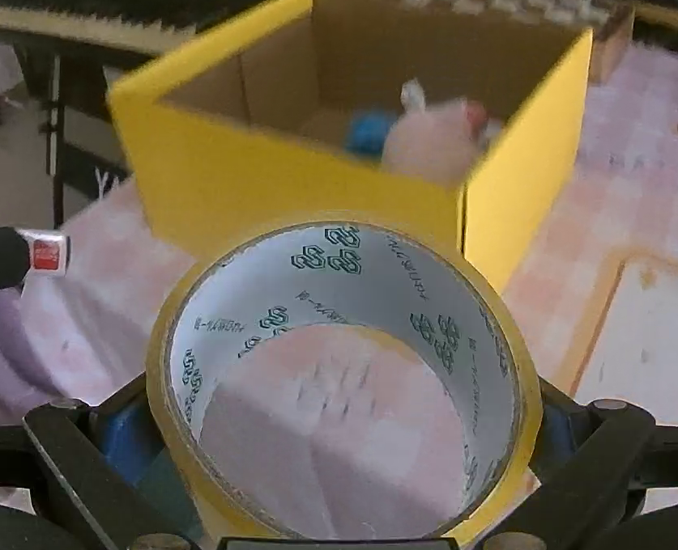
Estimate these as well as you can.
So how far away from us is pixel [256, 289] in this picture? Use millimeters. 137 mm
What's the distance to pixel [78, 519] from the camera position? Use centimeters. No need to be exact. 6 cm
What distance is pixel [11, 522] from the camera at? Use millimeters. 57 mm
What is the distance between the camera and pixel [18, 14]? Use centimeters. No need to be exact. 90 cm
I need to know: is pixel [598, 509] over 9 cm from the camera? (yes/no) no
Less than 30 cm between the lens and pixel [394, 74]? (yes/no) no
